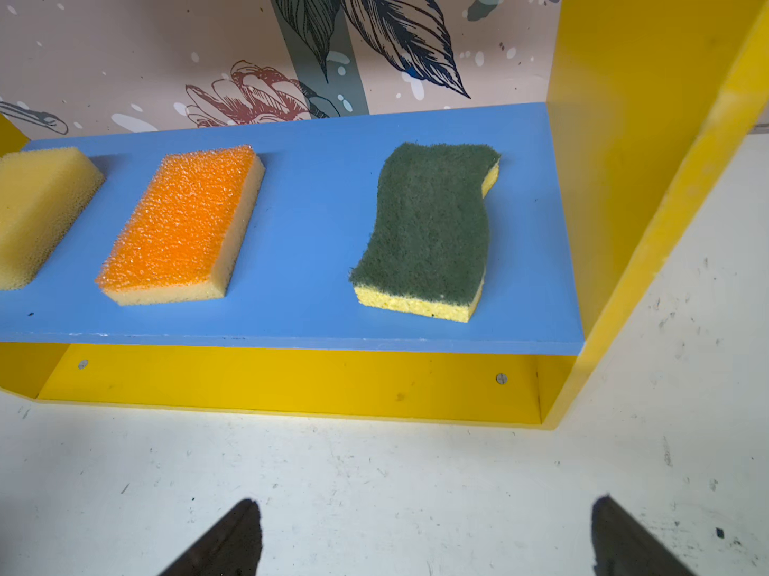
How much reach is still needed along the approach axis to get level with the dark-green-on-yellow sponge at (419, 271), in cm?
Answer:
Approx. 11.1 cm.
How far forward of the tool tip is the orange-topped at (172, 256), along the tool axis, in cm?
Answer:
Estimated 14.1 cm.
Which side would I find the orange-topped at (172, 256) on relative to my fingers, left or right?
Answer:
Left, judging by the image.
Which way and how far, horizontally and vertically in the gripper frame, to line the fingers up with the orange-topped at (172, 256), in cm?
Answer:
Move 15.3 cm left and 2.1 cm up.
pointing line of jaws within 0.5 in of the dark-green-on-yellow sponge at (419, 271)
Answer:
Nope.
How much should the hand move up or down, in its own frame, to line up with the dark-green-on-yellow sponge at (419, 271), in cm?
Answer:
Go 2.4 cm up.
